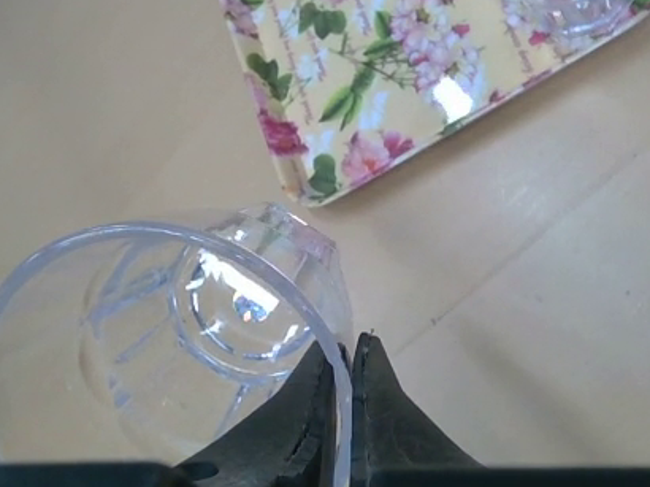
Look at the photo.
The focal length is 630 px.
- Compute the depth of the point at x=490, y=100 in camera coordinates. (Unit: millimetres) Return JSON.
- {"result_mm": 306}
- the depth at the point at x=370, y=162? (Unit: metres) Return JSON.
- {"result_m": 0.338}
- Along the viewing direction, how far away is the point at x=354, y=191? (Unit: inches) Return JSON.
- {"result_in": 13.5}
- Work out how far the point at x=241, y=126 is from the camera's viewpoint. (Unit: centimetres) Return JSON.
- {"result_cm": 39.6}
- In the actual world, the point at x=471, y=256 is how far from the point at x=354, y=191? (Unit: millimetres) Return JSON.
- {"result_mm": 77}
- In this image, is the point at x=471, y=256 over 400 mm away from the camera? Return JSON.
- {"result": false}
